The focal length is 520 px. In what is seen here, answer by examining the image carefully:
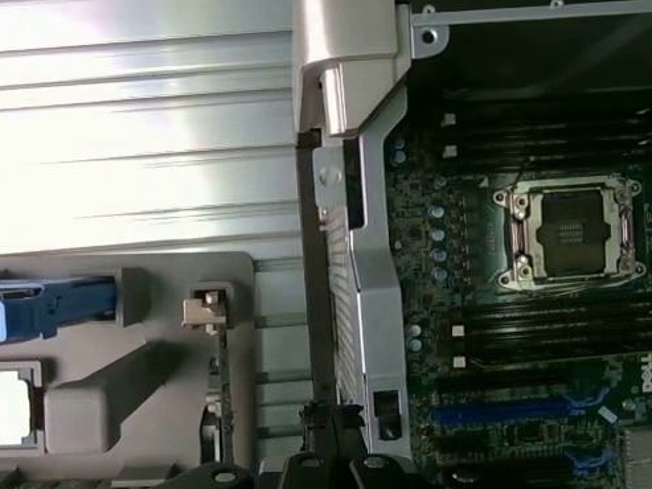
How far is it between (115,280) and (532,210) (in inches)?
10.67

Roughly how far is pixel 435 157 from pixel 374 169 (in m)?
0.14

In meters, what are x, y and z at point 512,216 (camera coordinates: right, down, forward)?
(0.123, -0.018, 0.349)

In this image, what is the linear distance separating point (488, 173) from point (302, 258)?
13.6cm

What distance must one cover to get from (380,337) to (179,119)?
23.8 centimetres

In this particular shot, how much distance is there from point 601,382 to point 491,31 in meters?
0.26

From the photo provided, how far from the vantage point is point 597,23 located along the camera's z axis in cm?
22.1

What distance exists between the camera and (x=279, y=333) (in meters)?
0.36

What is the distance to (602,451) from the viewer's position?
0.35 m

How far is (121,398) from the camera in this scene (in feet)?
0.78

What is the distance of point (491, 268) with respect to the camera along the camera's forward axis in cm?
34.9

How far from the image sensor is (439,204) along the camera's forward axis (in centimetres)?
34.9

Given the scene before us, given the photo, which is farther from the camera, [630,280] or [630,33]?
[630,280]

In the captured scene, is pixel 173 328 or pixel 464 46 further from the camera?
pixel 173 328

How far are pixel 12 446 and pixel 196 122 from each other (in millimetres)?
252

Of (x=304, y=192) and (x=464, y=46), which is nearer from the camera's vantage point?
(x=464, y=46)

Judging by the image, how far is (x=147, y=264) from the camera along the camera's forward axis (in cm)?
35.2

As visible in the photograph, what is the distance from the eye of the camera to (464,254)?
34.9 centimetres

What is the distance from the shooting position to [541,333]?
0.35 metres

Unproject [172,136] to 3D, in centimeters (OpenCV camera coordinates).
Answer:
(-10.6, -7.4, 36.0)

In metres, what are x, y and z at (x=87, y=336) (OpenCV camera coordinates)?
(-0.164, 0.063, 0.348)
